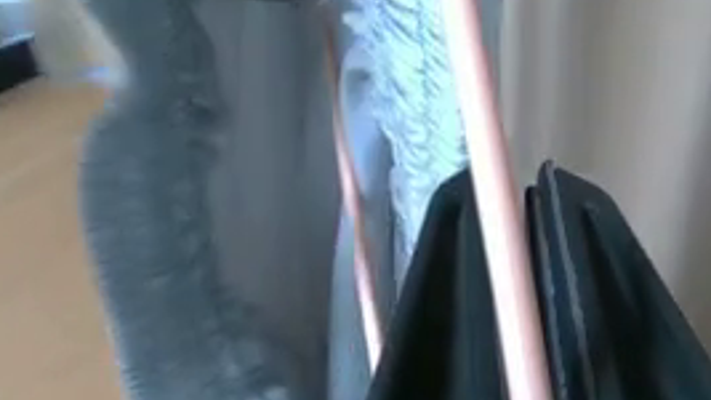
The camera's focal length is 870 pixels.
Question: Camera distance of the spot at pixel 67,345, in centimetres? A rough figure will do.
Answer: 157 cm or so.

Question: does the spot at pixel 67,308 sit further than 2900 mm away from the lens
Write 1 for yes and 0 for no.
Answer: 0

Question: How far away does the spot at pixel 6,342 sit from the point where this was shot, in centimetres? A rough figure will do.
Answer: It's about 160 cm away.

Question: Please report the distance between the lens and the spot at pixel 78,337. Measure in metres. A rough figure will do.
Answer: Approximately 1.58 m.

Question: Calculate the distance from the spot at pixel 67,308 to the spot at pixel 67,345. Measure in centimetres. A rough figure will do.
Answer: About 9 cm apart.

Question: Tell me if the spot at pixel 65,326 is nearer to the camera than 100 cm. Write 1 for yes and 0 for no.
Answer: 0

